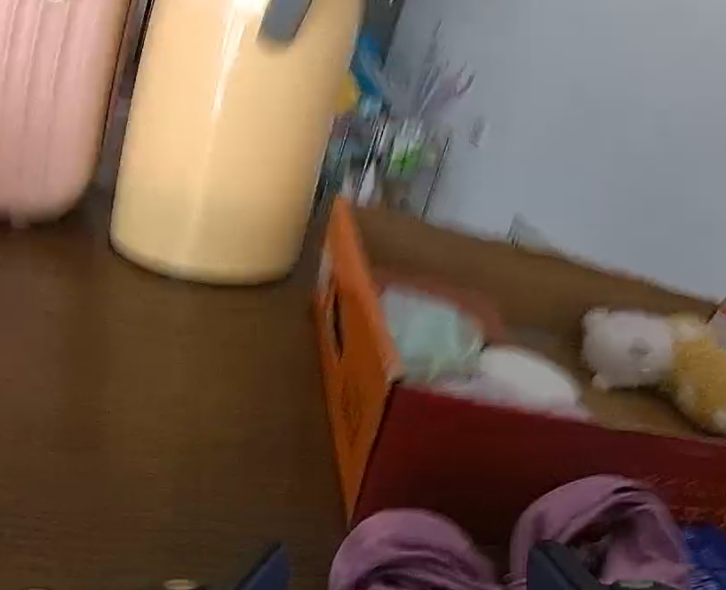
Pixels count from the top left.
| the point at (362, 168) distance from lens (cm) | 212.4 |
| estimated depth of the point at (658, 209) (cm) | 117.5 |
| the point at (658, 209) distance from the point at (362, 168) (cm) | 112.7 |
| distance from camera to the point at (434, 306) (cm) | 32.1 |
